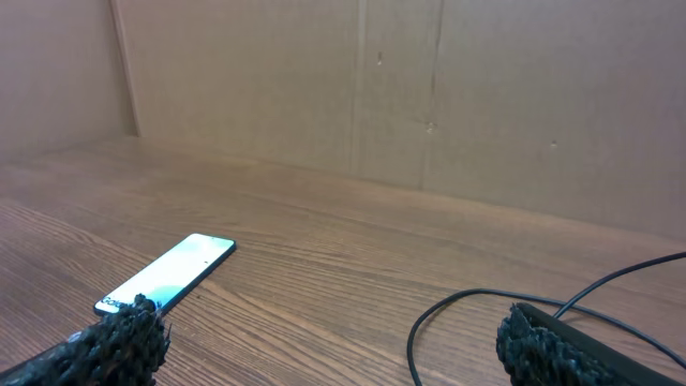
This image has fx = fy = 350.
Check whether the phone lies right of the TCP. Write 1 for yes and 0 for no. 0
Tell me whether the jaws would still fall short of the phone once pushed 0.12 meters along their axis. Write 1 for yes and 0 for no. 1
